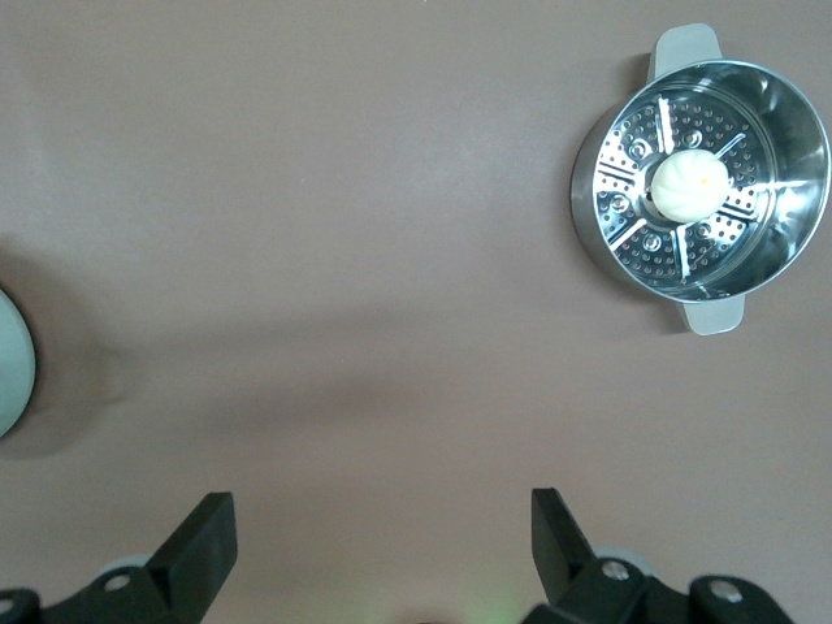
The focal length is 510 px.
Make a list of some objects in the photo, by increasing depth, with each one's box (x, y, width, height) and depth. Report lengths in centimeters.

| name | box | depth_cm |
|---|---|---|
| metal steamer pot | [571, 25, 260, 310] | 52.7 |
| white egg | [651, 150, 80, 74] | 52.8 |
| light green round object | [0, 290, 35, 147] | 56.2 |

